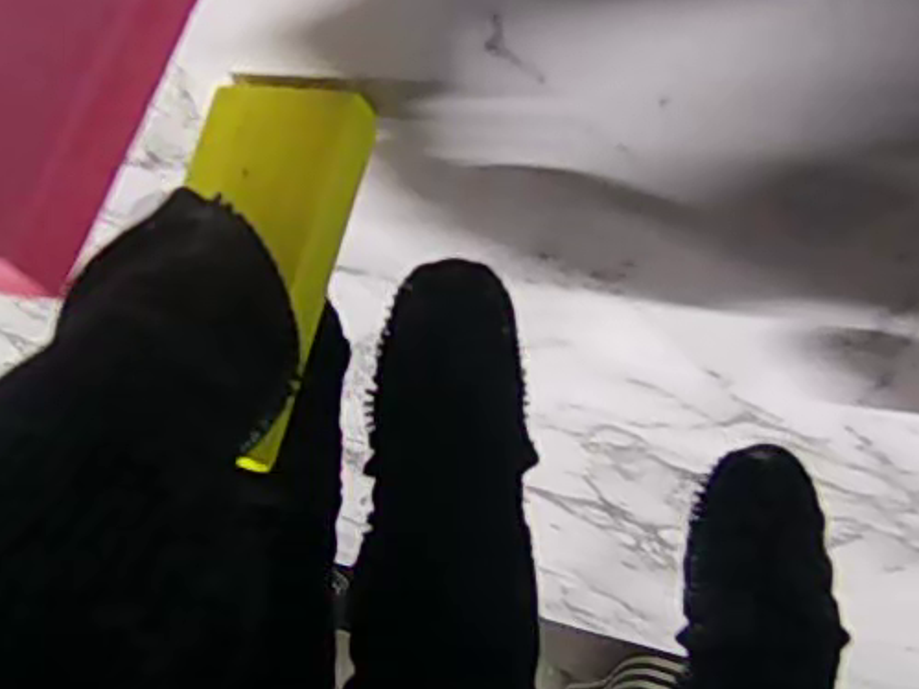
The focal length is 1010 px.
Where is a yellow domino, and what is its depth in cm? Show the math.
Location: (288, 129)
Endpoints: (187, 183), (344, 231)
Size in the image = √((344 - 187)² + (231 - 183)²) = 164 px
Real size ≈ 1.8 cm
Distance from the camera = focal length × real size / size in the image = 1010 × 1.8 / 164 = 11.1 cm
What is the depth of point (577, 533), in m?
0.296
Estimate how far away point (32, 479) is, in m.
0.066
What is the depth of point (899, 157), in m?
0.097
